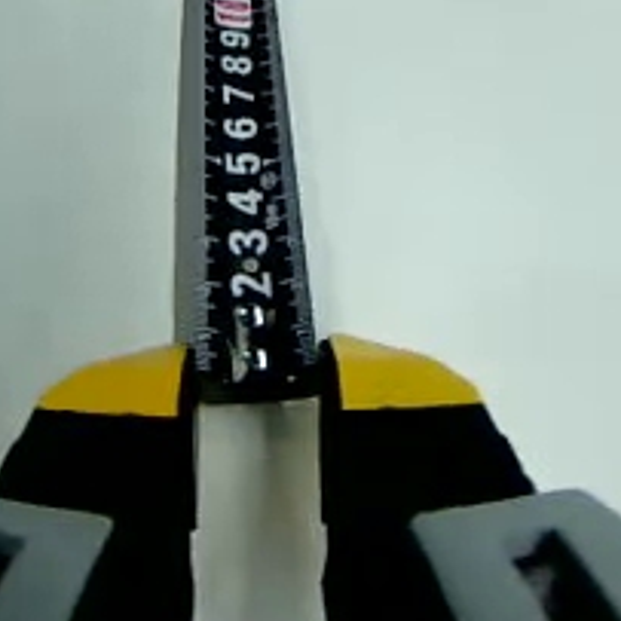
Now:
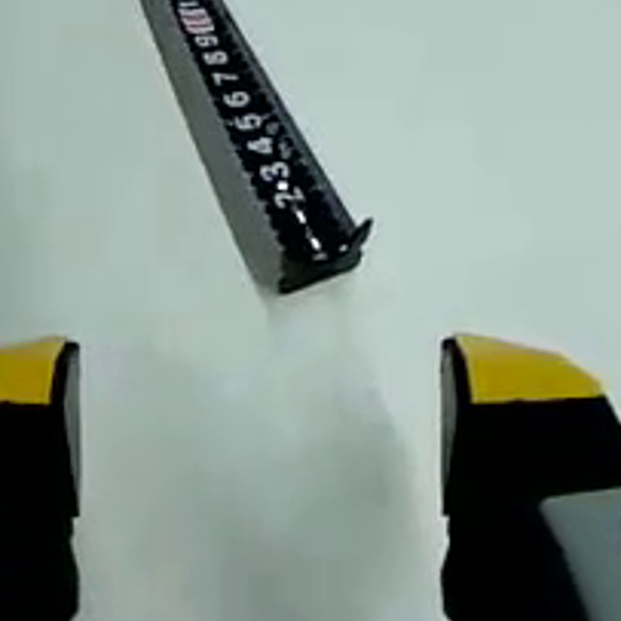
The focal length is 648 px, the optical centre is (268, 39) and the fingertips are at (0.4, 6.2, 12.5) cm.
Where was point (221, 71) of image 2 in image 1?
[236, 85]
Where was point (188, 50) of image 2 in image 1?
[205, 47]
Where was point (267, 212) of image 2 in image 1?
[212, 255]
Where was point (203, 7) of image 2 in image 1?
out of view
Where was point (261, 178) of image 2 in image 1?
[229, 216]
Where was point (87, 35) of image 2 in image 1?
out of view
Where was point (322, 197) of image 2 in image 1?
[288, 254]
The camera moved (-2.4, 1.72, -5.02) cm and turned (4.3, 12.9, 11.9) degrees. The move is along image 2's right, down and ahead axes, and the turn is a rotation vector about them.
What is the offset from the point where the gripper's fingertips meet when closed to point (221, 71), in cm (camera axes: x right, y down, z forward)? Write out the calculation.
In image 1: (236, 85)
Lens distortion: small
Corrected for the turn = (236, 85) rotated by (-4.3, -12.9, -11.9) degrees = (102, 158)
Shift in x = 102 − 221 = -119 px
Pixels from centre = 102 − 268 = -166 px
Depth = (focal length × move right − pixels from centre × move ahead) / shift = (648 × (-2.4) − (-166) × (-5.02)) / (-119) = (-1555.2 − 833.32) / (-119) = -2388.52 / (-119) = 20.1 cm
Right of the camera = (x − centre x) × depth / focal length = (221 − 268) × 20.1 / 648 = -1.5 cm
Down from the camera = (y − centre y) × depth / focal length = (71 − 39) × 20.1 / 648 = 1.0 cm
Offset = (right, down, depth) − fingertips = (-1.5, 1.0, 20.1) − (0.4, 6.2, 12.5) = (-1.9, -5.2, 7.6) cm
Between the fingers? no
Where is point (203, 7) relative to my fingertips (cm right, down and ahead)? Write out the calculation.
In image 1: out of view, so can't triangulate
Depth ≈ 23.4 cm
Right of the camera = (x − centre x) × depth / focal length = (203 − 268) × 23.4 / 648 = -2.3 cm
Down from the camera = (y − centre y) × depth / focal length = (7 − 39) × 23.4 / 648 = -1.2 cm
Offset = (right, down, depth) − fingertips = (-2.3, -1.2, 23.4) − (0.4, 6.2, 12.5) = (-2.7, -7.4, 10.9) cm
Between the fingers? no
